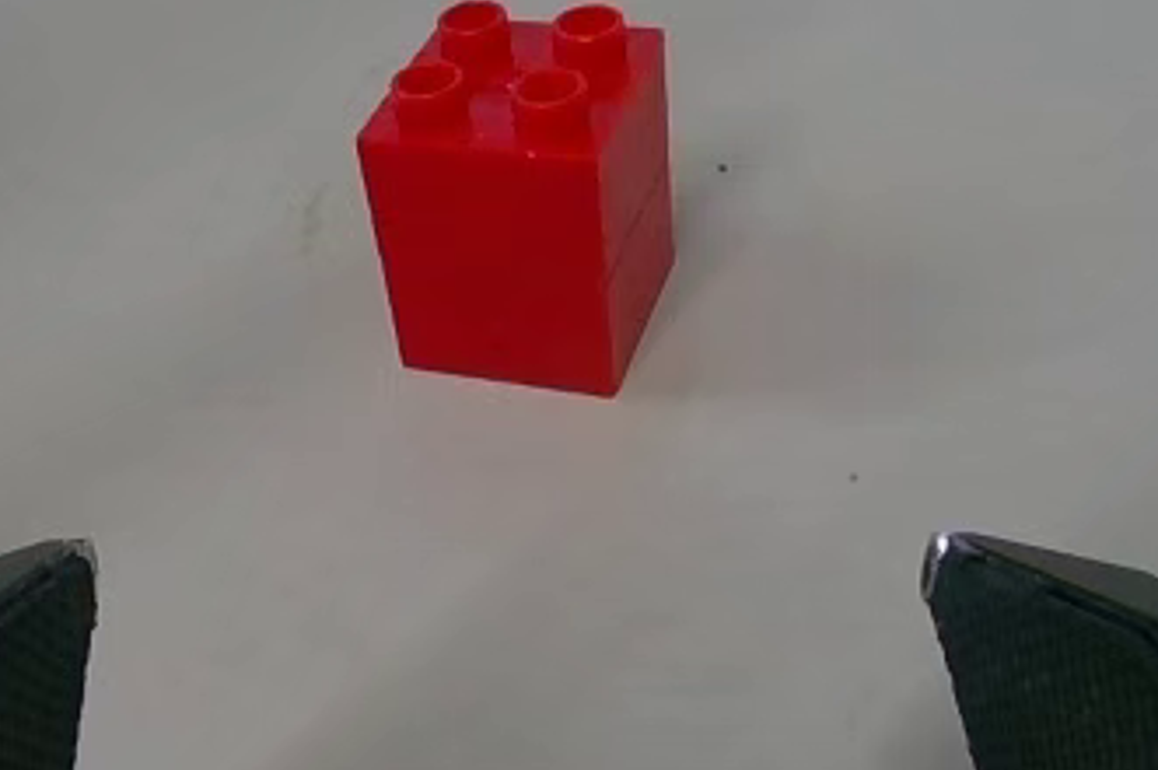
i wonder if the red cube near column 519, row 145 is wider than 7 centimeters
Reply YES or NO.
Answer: NO
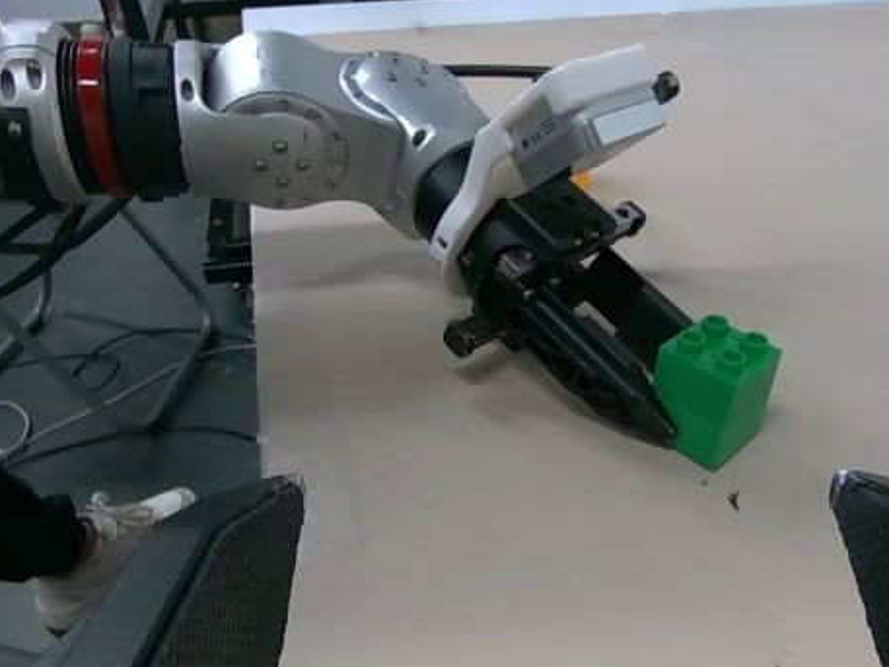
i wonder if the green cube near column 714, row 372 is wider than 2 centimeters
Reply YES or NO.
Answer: YES
